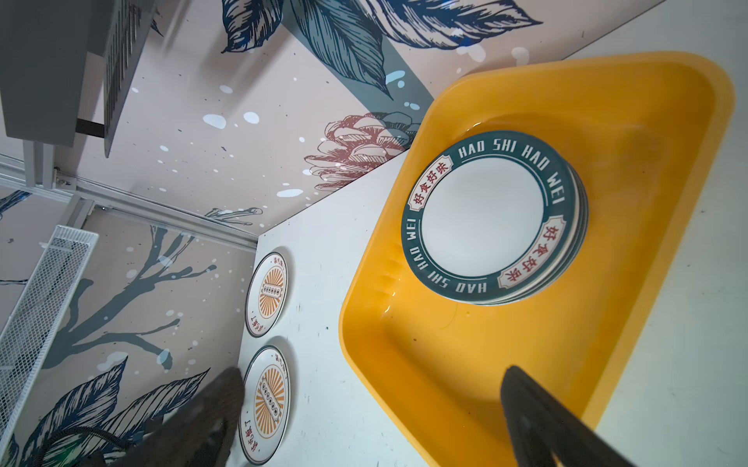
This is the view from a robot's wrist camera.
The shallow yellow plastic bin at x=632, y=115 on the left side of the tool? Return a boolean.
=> false
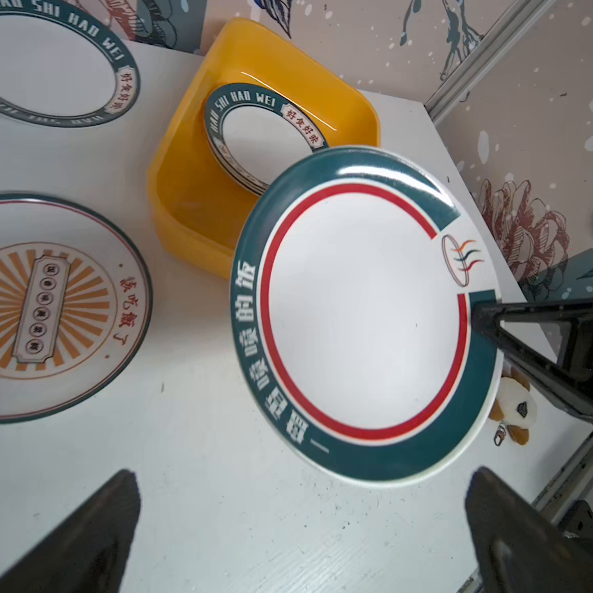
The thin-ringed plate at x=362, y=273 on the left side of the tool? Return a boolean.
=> false
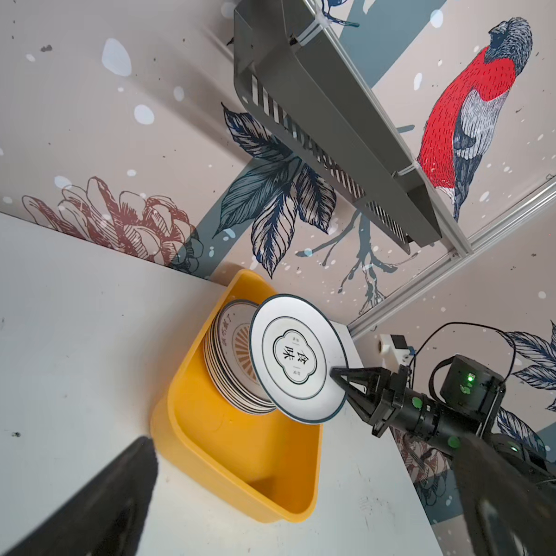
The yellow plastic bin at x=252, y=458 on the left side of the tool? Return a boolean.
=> true
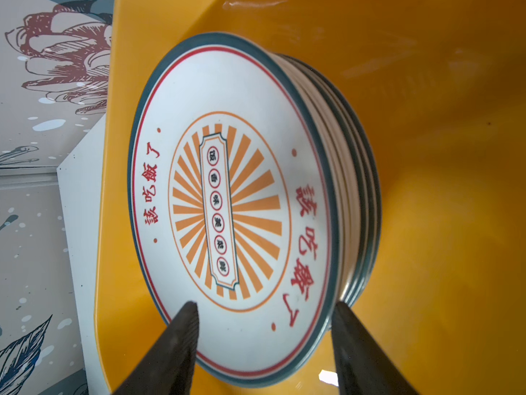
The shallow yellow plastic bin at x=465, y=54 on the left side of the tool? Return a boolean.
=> false
